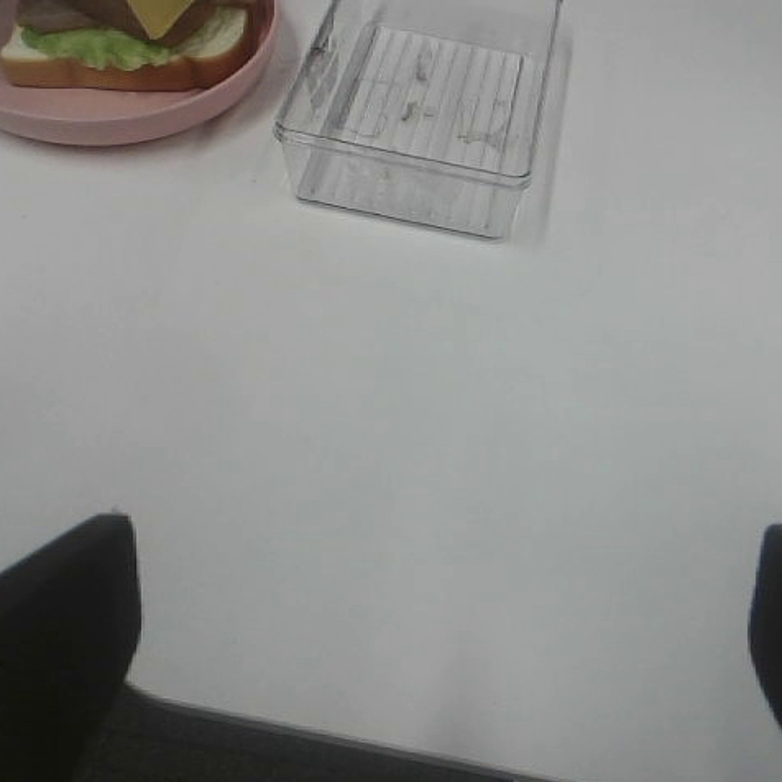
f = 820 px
Operator: Where does the bread slice sit laterally compared with the fingertips? Tell me briefly.
Robot: About 0.134 m to the left.
Operator: how far ahead of the gripper tips is the bread slice along its axis
Tell me briefly.
Robot: 0.400 m along the approach axis.
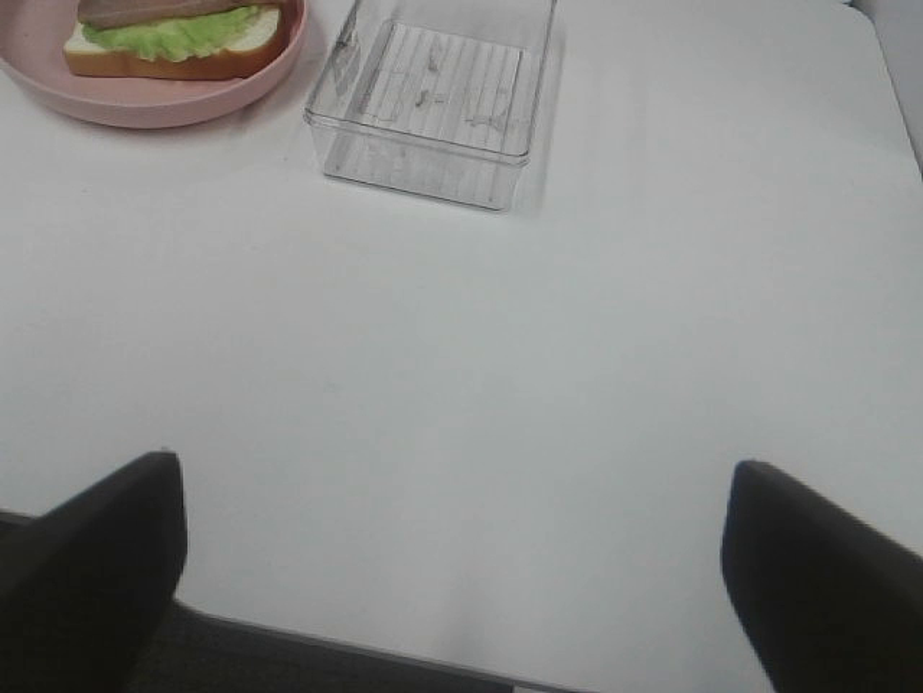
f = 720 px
Operator: Where does the bread slice sit laterally compared with the fingertips? Tell me briefly.
Robot: About 0.131 m to the left.
Operator: how far ahead of the gripper tips is the bread slice along its axis
Tell me briefly.
Robot: 0.402 m along the approach axis.
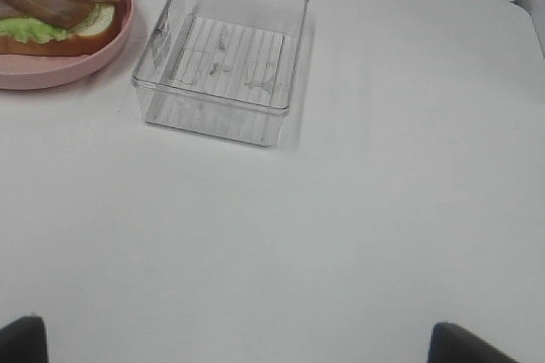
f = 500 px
Operator: Where does the bread slice sit laterally compared with the fingertips? Tell me briefly.
Robot: About 0.131 m to the left.
Operator: how far ahead of the gripper tips is the bread slice along its axis
Tell me briefly.
Robot: 0.402 m along the approach axis.
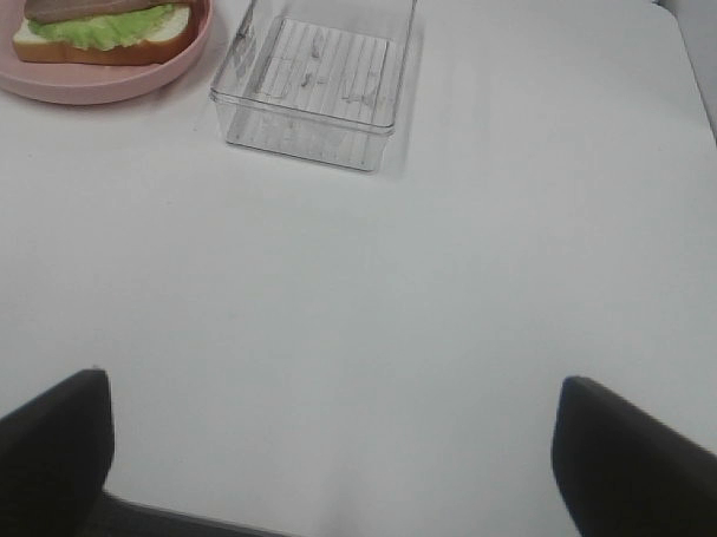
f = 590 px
Operator: Where does the bread slice at pixel (167, 41) sit laterally compared with the fingertips? Tell me briefly.
Robot: About 0.128 m to the left.
Operator: how far ahead of the gripper tips is the bread slice at pixel (167, 41) along its axis
Tell me briefly.
Robot: 0.405 m along the approach axis.
